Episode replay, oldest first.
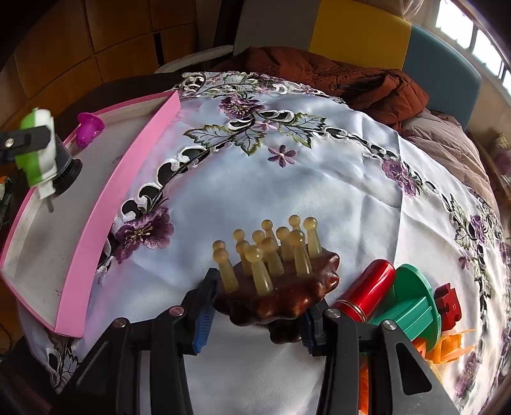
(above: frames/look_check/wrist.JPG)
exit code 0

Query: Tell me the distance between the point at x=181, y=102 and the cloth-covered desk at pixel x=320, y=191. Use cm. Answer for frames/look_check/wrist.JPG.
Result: Measured in 3D, the distance from the point at x=181, y=102 to the cloth-covered desk at pixel x=320, y=191 is 24.5cm.
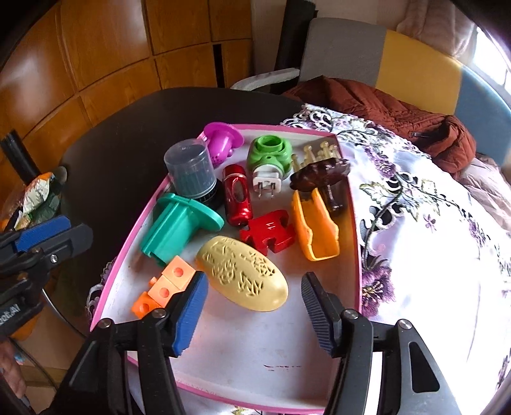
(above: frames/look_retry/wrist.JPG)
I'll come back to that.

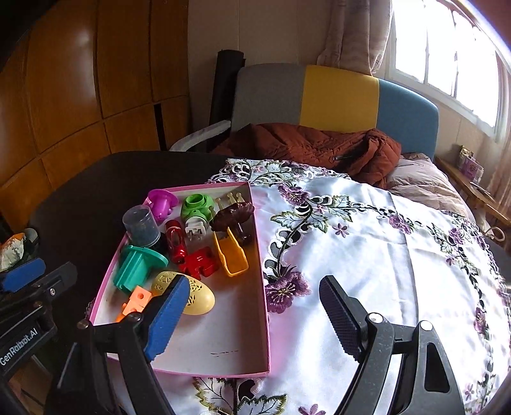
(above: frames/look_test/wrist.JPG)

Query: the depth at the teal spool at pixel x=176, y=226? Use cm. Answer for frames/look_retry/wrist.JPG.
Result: From where the picture was taken, the teal spool at pixel x=176, y=226 is about 15.2cm away.
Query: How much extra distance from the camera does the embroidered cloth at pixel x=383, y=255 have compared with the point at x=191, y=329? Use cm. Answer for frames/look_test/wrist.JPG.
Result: The depth of the embroidered cloth at pixel x=383, y=255 minus the depth of the point at x=191, y=329 comes out to 8.2cm.
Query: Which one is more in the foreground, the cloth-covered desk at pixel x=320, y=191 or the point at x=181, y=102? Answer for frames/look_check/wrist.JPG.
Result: Comparing the cloth-covered desk at pixel x=320, y=191 with the point at x=181, y=102, the nearer to the camera is the cloth-covered desk at pixel x=320, y=191.
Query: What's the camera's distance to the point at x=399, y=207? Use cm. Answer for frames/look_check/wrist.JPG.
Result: The range from the camera to the point at x=399, y=207 is 16.3cm.
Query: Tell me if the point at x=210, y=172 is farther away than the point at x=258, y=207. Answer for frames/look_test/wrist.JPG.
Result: Yes.
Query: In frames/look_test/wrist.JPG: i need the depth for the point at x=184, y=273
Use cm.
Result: The point at x=184, y=273 sits 21.7cm from the camera.
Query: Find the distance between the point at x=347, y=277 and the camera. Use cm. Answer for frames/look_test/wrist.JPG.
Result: The depth of the point at x=347, y=277 is 22.8cm.
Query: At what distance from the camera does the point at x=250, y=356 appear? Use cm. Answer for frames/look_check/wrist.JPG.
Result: The estimated depth of the point at x=250, y=356 from the camera is 9.9cm.
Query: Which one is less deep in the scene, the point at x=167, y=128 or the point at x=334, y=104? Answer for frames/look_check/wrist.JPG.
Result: Measured from the camera, the closer of the point at x=167, y=128 and the point at x=334, y=104 is the point at x=167, y=128.
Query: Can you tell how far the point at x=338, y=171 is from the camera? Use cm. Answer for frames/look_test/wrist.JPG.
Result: The camera sees the point at x=338, y=171 at a depth of 62.4cm.
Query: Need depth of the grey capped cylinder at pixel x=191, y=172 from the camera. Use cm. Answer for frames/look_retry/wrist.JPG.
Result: The depth of the grey capped cylinder at pixel x=191, y=172 is 16.2cm.
